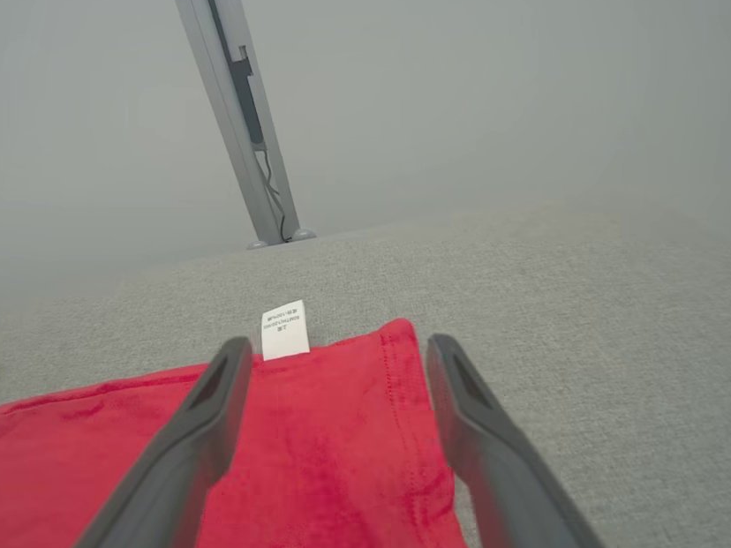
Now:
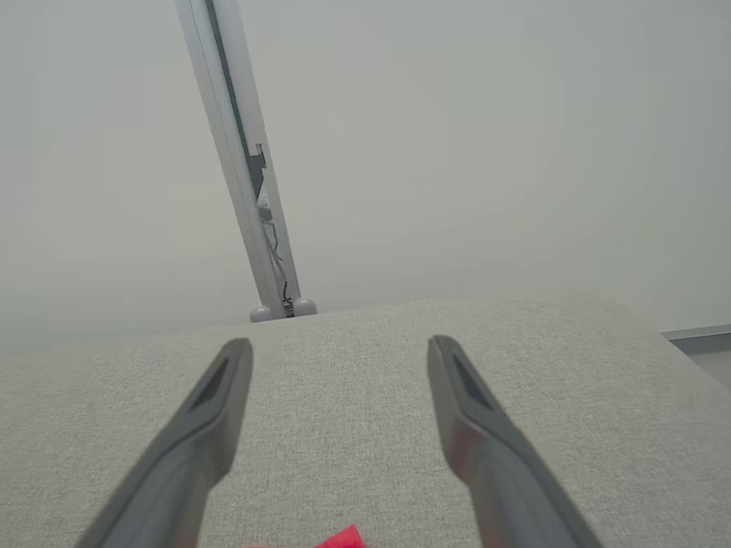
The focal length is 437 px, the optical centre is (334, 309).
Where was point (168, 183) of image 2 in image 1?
[142, 102]
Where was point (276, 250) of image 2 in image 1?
[271, 177]
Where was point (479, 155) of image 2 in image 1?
[499, 51]
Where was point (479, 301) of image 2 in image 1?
[513, 207]
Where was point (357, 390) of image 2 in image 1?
[379, 309]
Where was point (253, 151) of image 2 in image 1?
[237, 58]
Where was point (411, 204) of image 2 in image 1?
[421, 114]
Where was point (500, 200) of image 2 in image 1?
[521, 106]
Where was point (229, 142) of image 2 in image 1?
[208, 49]
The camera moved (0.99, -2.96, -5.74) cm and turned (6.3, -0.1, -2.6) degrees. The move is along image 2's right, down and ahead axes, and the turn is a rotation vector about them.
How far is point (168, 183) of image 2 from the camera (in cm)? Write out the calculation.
In image 1: (142, 102)
Lens distortion: small
Without the rotation = (142, 102) rotated by (-6.3, 0.1, 2.6) degrees = (160, 150)
Shift in y = 150 - 183 = -33 px
Pixels from centre = 150 - 309 = -159 px
Depth = (focal length × move down - pixels from centre × move ahead) / shift = (437 × (-2.96) - (-159) × (-5.74)) / (-33) = (-1293.52 - 912.66) / (-33) = -2206.18 / (-33) = 66.9 cm
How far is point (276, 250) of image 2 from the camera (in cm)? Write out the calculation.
In image 1: (271, 177)
Lens distortion: small
Without the rotation = (271, 177) rotated by (-6.3, 0.1, 2.6) degrees = (278, 225)
Shift in y = 225 - 250 = -25 px
Pixels from centre = 225 - 309 = -84 px
Depth = (focal length × move down - pixels from centre × move ahead) / shift = (437 × (-2.96) - (-84) × (-5.74)) / (-25) = (-1293.52 - 482.16) / (-25) = -1775.68 / (-25) = 71.0 cm
